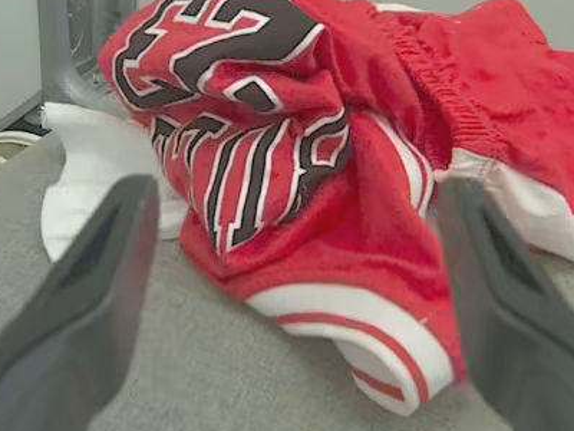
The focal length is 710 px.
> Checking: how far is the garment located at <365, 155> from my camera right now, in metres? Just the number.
0.257
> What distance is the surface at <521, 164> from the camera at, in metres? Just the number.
0.269
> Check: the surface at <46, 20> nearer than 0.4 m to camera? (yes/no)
no
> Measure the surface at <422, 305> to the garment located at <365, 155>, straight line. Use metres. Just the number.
0.062
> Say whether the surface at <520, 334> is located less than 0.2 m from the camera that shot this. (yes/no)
yes
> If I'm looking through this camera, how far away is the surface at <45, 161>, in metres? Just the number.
0.338
